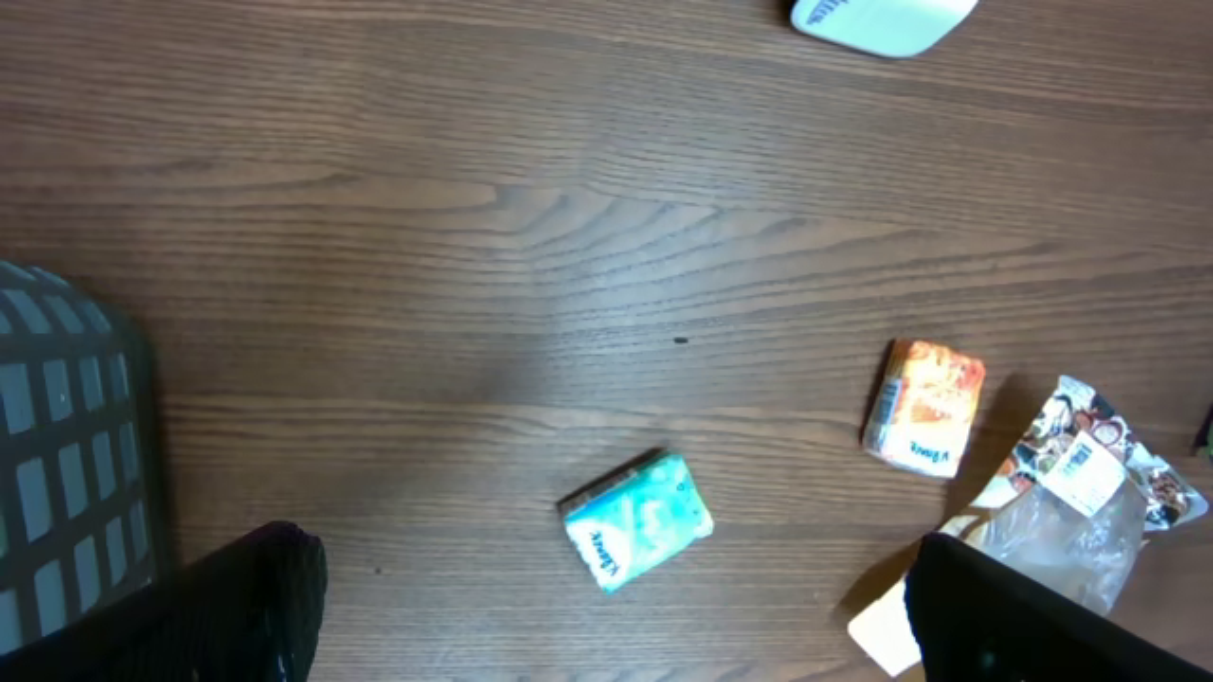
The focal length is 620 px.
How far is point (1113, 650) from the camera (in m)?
0.061
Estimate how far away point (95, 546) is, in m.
0.237
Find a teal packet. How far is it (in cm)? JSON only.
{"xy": [637, 518], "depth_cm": 34.1}
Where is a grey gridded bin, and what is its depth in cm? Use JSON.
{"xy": [82, 504], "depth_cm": 23.2}
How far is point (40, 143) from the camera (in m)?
0.305
